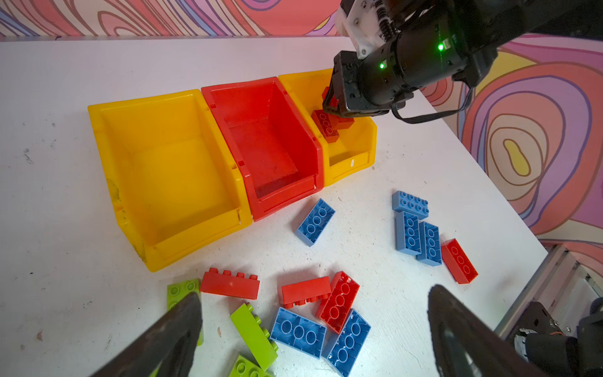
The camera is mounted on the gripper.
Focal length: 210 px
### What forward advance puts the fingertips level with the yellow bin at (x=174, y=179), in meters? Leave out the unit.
0.214

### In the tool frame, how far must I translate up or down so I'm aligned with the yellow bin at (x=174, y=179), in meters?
0.042 down

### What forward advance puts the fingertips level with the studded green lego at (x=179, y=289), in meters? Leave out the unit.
0.101

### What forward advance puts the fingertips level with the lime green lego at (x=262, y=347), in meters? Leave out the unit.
0.069

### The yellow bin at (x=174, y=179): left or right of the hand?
left

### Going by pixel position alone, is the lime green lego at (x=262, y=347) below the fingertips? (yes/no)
Yes

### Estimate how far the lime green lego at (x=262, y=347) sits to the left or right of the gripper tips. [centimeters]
4.2 left

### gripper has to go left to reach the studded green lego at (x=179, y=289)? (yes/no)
Yes

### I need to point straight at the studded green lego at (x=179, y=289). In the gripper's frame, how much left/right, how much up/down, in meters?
0.137 left / 0.115 down

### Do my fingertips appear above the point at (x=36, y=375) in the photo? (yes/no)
Yes

